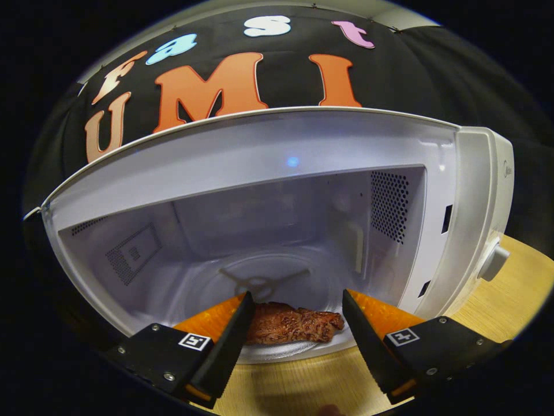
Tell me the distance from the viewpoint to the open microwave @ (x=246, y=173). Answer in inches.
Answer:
approximately 3.0 inches
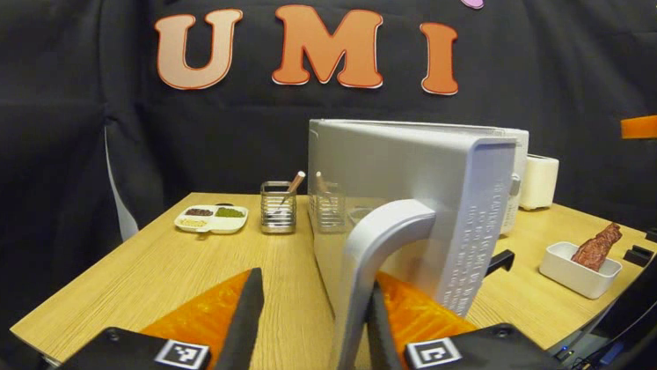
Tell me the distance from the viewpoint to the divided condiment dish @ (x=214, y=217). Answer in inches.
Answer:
approximately 24.3 inches
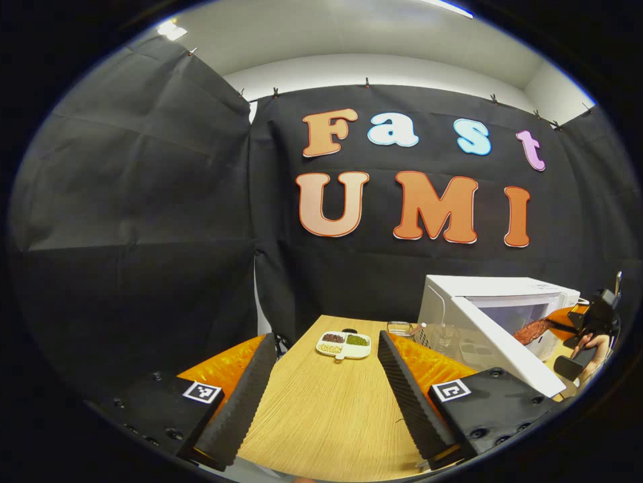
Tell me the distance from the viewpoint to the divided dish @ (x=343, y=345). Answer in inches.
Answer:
approximately 22.6 inches
